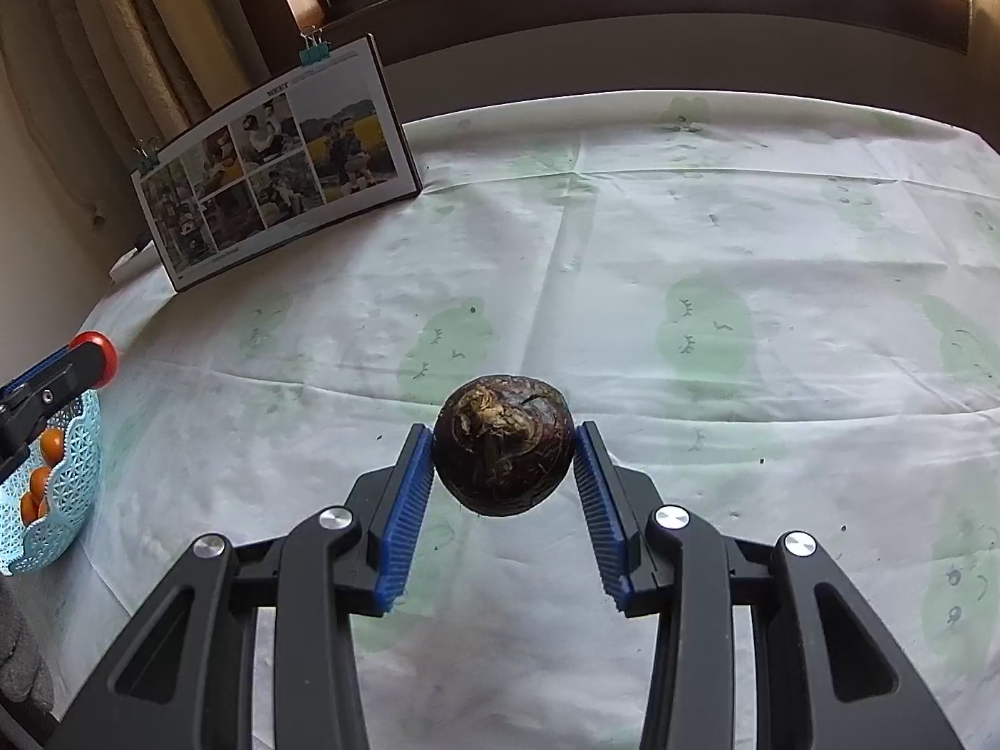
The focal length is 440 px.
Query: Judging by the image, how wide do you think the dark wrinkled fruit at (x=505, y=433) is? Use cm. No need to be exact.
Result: 4cm.
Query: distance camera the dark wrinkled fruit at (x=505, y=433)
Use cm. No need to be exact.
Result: 11cm.
